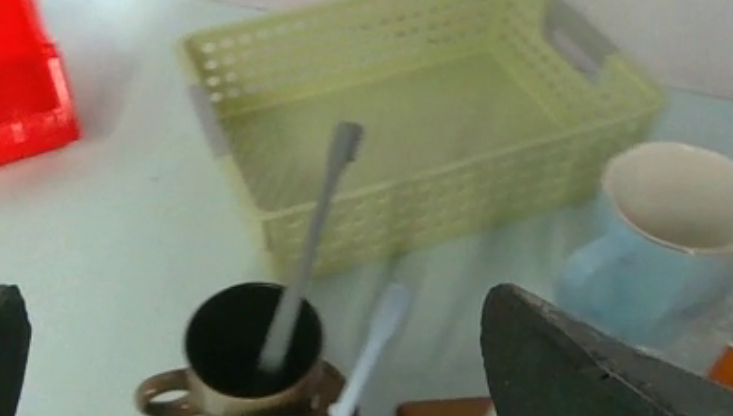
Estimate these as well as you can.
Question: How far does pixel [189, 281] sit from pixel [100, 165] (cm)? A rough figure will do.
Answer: 15

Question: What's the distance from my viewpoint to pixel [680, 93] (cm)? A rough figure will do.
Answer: 69

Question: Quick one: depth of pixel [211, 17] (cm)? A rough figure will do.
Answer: 76

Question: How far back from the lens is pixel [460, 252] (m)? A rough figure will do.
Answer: 0.56

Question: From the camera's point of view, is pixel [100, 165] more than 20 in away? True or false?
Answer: true

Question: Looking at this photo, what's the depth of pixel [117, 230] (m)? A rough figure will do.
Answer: 0.56

